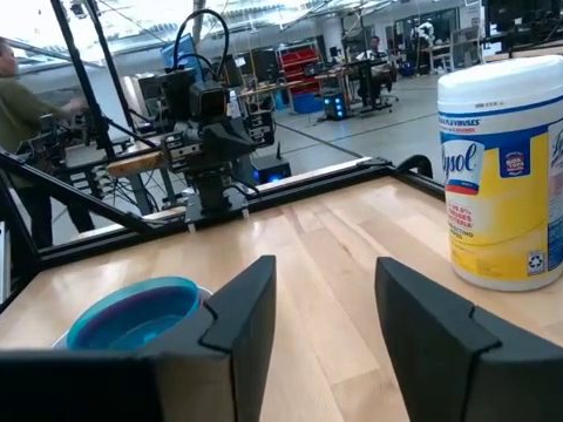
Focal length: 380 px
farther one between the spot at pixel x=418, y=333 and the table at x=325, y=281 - The table at x=325, y=281.
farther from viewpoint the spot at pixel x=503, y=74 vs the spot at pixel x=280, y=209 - The spot at pixel x=280, y=209.
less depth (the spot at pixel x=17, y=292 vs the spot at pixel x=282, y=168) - The spot at pixel x=17, y=292.
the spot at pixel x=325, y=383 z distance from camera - 31.7 centimeters.
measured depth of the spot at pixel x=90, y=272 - 64.8 centimeters.
